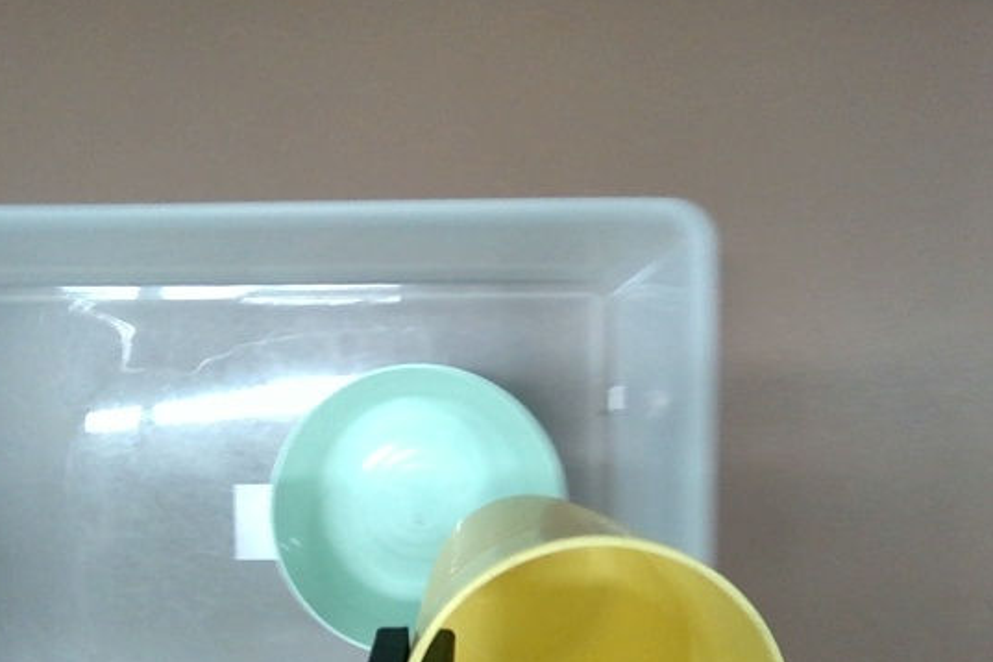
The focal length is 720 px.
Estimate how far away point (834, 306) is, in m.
0.34
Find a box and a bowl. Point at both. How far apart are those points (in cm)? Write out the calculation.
Box: pixel (674, 235), depth ≈ 24.4 cm
Bowl: pixel (394, 494), depth ≈ 33.7 cm
Gap across the image ≈ 14.1 cm
Depth gap = 33.7 - 24.4 = 9.3 cm
Straight-line distance = √(gap across the image² + depth gap²) = √(14.1² + 9.3²) = 16.9 cm
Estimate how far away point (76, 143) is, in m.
0.33
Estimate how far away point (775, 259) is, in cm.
33.6
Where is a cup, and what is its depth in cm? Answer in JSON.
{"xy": [618, 661], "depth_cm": 20.0}
